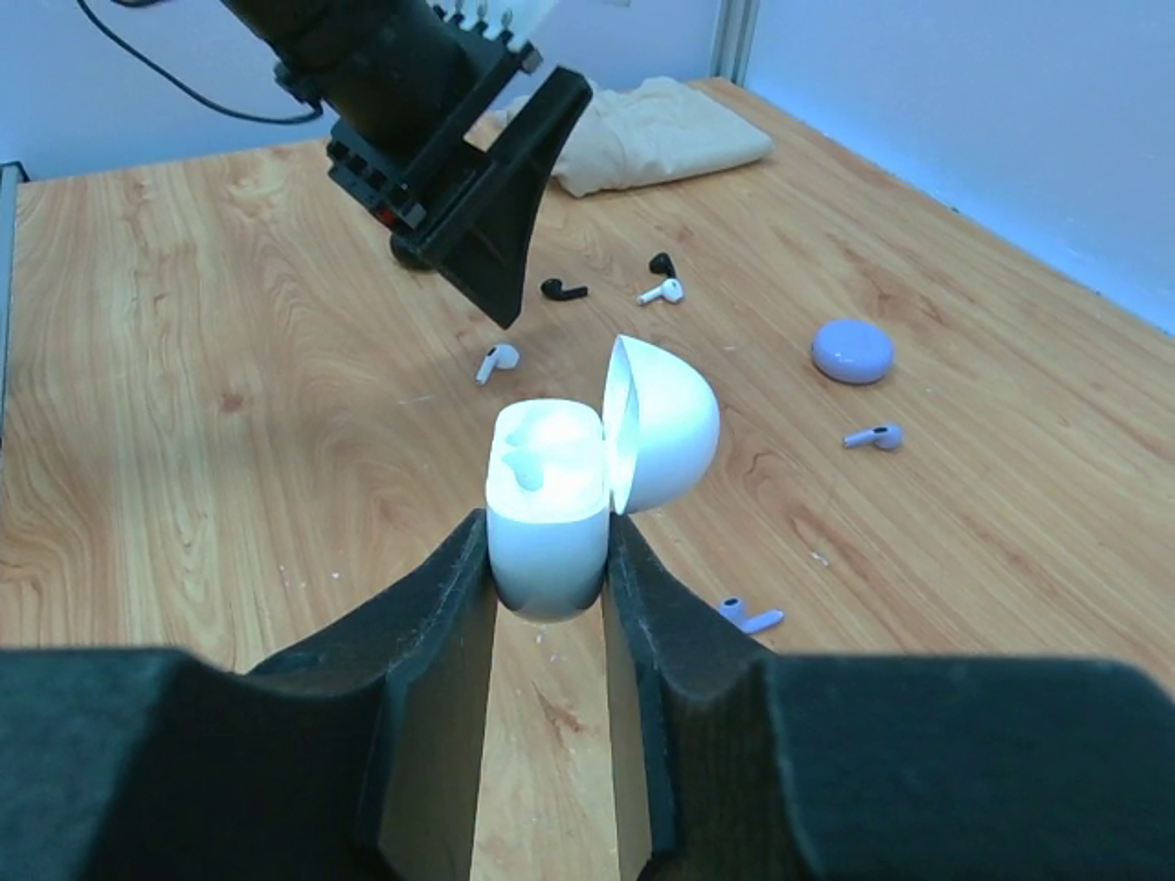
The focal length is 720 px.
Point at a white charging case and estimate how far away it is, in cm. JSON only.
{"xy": [570, 467], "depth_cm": 12.1}
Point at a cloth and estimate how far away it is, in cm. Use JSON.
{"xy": [658, 133], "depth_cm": 64.3}
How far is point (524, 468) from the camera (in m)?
0.121
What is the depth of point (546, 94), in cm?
30.0
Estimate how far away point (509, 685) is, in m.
0.296
